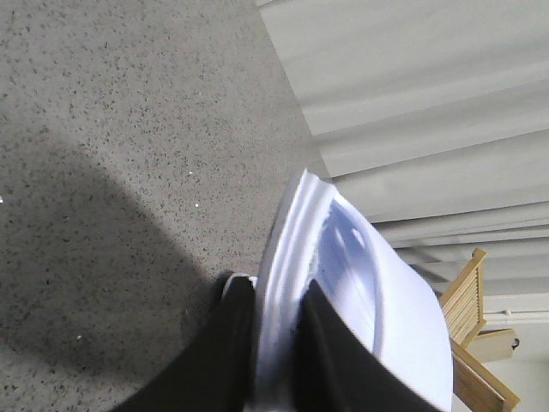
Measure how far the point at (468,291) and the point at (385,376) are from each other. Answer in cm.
106.8
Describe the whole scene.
A dark grey speckled surface fills the left side of a strongly tilted view. A smooth, curved white object with a blurry dark shape in front of it is at the lower centre. Pale beige-grey areas fill the upper right, with some light brown, wood-coloured pieces near the right edge.
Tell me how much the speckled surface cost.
I can't tell what the speckled surface cost from a photo.
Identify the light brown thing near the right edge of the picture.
It looks like part of something wooden with straight edges, though I can't tell exactly what it is.
